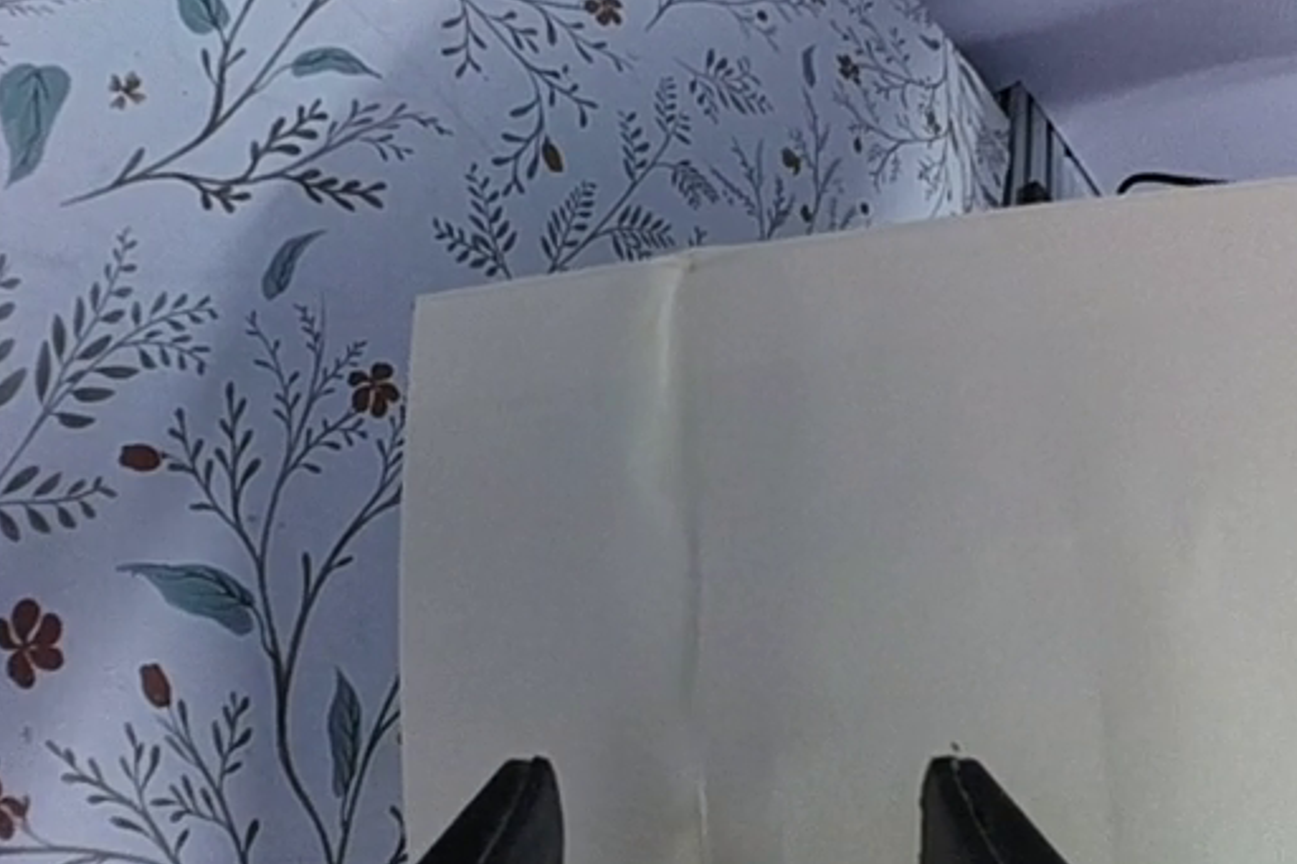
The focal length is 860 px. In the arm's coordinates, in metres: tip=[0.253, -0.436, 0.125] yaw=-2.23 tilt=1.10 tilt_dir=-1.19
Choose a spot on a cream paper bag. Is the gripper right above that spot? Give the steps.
Cream paper bag: pixel (1148, 500)
Going straight down, the gripper lands at: (370, 748)
Gap right in the image: about 0.034 m
Gap up in the image: about 0.035 m
Image right, in the arm's axes = (cos(yaw), sin(yaw)) = (cos(-2.23), sin(-2.23)) = (-0.612, -0.790)
Image up, in the arm's axes = (-sin(yaw), cos(yaw)) = (0.790, -0.612)
Move = gap right * image right + gap up * image up = 0.034 * (-0.612, -0.790) + 0.035 * (0.790, -0.612) = (0.007, -0.048) m
Goal = tip + move = (0.253, -0.436) + (0.007, -0.048) = (0.260, -0.484) m
Length of the move = sqrt(0.007^2 + (-0.048)^2) = 0.049 m
Lined up (within 0.02 m)? 0.049 >= 0.02, so no
